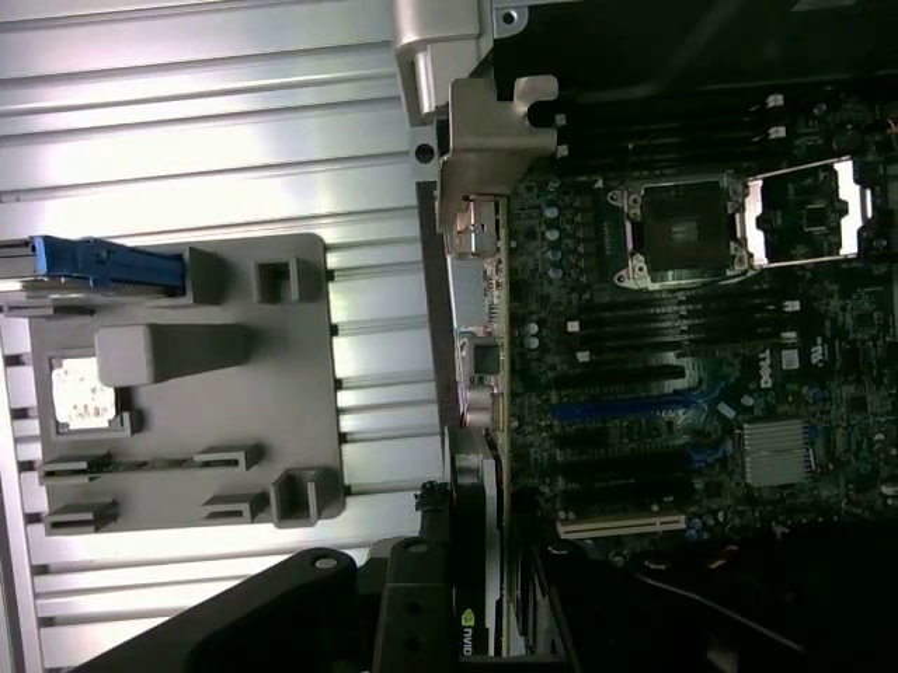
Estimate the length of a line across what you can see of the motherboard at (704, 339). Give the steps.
Real size ≈ 29.0 cm
Opposite edges: (698, 119), (710, 538)
Size in the image = √((710 - 698)² + (538 - 119)²) = 419 px
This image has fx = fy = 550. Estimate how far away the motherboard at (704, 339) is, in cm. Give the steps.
Depth = focal length × real size / size in the image = 550 × 29.0 / 419 = 38.1 cm
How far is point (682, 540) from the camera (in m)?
0.383
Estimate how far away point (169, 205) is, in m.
0.399
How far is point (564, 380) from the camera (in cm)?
38.1
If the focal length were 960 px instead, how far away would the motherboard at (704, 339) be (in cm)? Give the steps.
Depth = focal length × real size / size in the image = 960 × 29.0 / 419 = 66.4 cm
